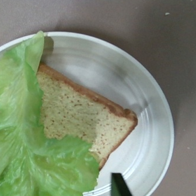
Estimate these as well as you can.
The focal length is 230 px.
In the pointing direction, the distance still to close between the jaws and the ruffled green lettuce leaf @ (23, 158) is 3.8 centimeters.
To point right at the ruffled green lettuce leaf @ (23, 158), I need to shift 2.9 centimeters to the left and 0.1 centimeters up.
